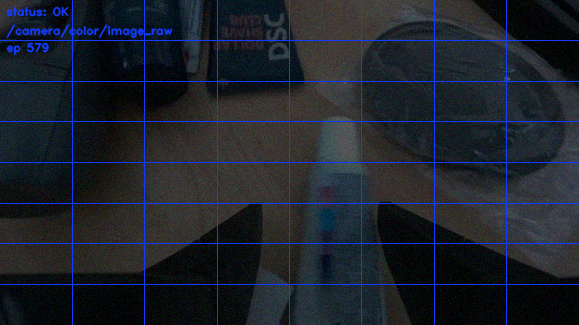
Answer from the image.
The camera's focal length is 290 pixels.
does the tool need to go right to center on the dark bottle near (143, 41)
No
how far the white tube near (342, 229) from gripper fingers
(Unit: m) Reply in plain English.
approx 0.015 m
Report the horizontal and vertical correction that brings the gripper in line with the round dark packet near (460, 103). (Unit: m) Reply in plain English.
Go 0.067 m right and 0.035 m up.
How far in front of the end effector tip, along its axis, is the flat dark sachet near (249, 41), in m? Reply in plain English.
It's 0.056 m.
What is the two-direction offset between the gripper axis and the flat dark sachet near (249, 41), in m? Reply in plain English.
Shift 0.030 m left and 0.062 m up.
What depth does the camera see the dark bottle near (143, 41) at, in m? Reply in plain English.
0.113 m from the camera.
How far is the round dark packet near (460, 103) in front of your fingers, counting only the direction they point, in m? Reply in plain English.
The round dark packet near (460, 103): 0.039 m.
